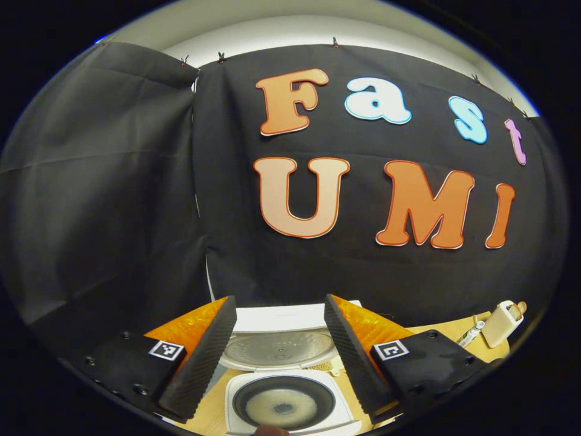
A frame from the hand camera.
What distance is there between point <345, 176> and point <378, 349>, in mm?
Roughly 574 mm.
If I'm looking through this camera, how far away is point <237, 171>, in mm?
I'd estimate 754 mm.
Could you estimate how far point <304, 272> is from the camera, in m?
The depth is 0.70 m.
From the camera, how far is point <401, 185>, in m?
I'd estimate 0.52 m.
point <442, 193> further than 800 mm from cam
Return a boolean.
False
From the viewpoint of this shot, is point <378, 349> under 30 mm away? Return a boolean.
False
